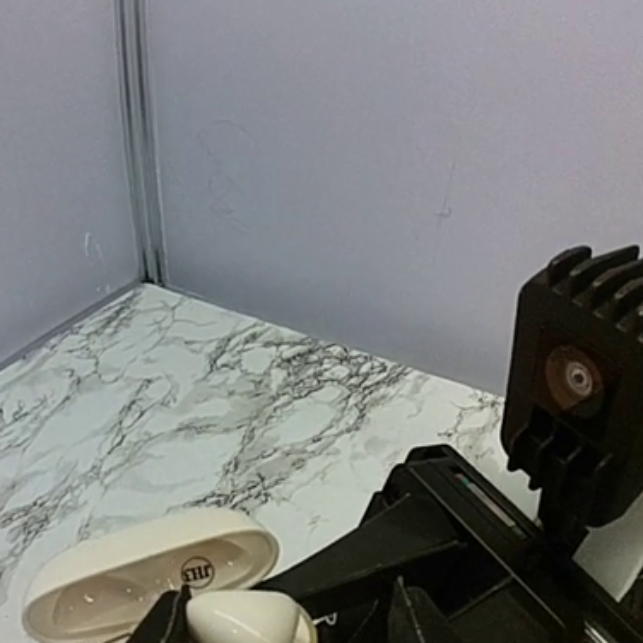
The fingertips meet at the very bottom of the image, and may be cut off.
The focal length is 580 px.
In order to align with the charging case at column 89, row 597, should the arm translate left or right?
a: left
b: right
a

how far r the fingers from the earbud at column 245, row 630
0.3 in.

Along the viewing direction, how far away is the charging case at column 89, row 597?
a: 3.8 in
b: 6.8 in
a

